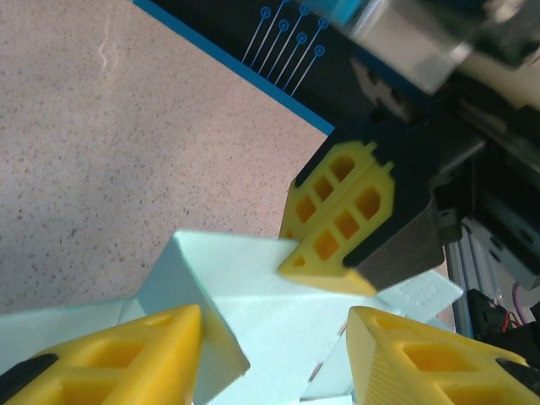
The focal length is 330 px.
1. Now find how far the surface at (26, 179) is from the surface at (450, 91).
0.313 m.
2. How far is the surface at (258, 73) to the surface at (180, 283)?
0.581 m.
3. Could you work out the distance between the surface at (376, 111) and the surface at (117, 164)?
0.278 m.
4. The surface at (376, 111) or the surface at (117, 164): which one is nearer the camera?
The surface at (376, 111).
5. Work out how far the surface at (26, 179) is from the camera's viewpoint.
0.274 m.
